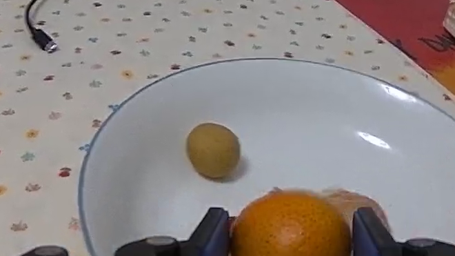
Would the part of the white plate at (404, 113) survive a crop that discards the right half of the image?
no
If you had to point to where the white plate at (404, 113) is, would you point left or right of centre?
right
